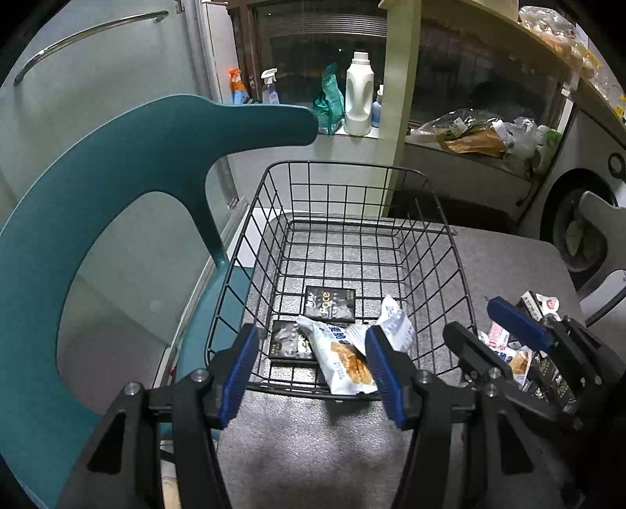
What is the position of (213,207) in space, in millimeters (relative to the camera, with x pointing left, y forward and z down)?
(388, 886, -229)

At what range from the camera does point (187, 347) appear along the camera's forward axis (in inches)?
12.01

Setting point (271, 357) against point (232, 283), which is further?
point (232, 283)

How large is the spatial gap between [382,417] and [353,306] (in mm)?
131

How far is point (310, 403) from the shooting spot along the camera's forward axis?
22.5cm

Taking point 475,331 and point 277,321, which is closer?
point 475,331

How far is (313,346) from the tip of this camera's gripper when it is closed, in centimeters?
8.7

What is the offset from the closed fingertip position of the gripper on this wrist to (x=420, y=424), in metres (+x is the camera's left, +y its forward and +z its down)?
(-0.033, -0.077, 0.012)

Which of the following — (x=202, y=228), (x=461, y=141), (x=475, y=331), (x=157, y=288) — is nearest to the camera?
(x=475, y=331)

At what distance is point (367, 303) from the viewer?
0.291m

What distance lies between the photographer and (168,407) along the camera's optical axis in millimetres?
63

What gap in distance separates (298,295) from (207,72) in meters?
0.808

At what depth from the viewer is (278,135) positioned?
0.898 ft

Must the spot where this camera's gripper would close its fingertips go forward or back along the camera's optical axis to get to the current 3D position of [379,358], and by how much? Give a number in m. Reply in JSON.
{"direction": "back", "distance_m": 0.036}

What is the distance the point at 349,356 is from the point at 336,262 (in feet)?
0.550

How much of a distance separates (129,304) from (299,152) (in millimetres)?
744

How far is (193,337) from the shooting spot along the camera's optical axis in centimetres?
31.4

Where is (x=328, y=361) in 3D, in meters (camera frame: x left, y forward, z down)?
(-0.014, 0.176, 0.076)

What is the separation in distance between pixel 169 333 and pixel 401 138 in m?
0.830

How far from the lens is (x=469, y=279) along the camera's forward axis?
302 millimetres

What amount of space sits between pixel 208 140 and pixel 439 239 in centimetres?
36.8

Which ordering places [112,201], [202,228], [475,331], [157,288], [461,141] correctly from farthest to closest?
[461,141]
[157,288]
[202,228]
[112,201]
[475,331]

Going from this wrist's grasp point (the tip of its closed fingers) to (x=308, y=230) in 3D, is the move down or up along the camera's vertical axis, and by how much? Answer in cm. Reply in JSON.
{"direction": "up", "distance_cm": 8.7}

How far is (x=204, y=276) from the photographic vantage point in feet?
2.755

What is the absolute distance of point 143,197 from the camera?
0.509 metres

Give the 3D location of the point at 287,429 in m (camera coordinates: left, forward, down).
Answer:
(0.024, 0.207, 0.171)
